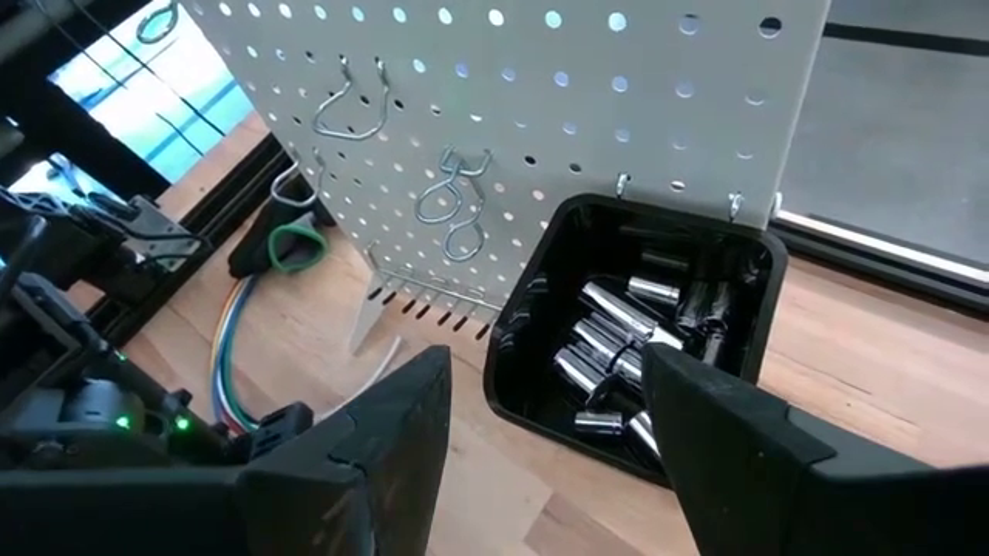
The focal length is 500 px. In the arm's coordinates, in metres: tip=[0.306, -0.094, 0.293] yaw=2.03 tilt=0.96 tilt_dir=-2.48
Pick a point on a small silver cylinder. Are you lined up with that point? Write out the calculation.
Small silver cylinder: pixel (595, 423)
Going straight down, the gripper lands at: (607, 466)
Gap right in the image ≈ -0.006 m
Gap up in the image ≈ 0.022 m
Image right, in the arm's axes = (cos(yaw), sin(yaw)) = (cos(2.03), sin(2.03)) = (-0.443, 0.896)
Image up, in the arm's axes = (-sin(yaw), cos(yaw)) = (-0.896, -0.443)
Move = gap right × image right + gap up × image up = -0.006 × (-0.443, 0.896) + 0.022 × (-0.896, -0.443) = (-0.017, -0.015) m
Goal = tip + move = (0.306, -0.094) + (-0.017, -0.015) = (0.289, -0.109) m
Distance to move = √((-0.017)² + (-0.015)²) = 0.023 m
Lined up (within 0.02 m)? 0.023 ≥ 0.02, so no
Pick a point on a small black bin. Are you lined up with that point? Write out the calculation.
Small black bin: pixel (606, 229)
Going straight down, the gripper lands at: (607, 466)
Gap right in the image ≈ 0.012 m
Gap up in the image ≈ 0.115 m
Image right, in the arm's axes = (cos(yaw), sin(yaw)) = (cos(2.03), sin(2.03)) = (-0.443, 0.896)
Image up, in the arm's axes = (-sin(yaw), cos(yaw)) = (-0.896, -0.443)
Move = gap right × image right + gap up × image up = 0.012 × (-0.443, 0.896) + 0.115 × (-0.896, -0.443) = (-0.108, -0.040) m
Goal = tip + move = (0.306, -0.094) + (-0.108, -0.040) = (0.198, -0.134) m
Distance to move = √((-0.108)² + (-0.040)²) = 0.115 m
Lined up (within 0.02 m)? 0.115 ≥ 0.02, so no
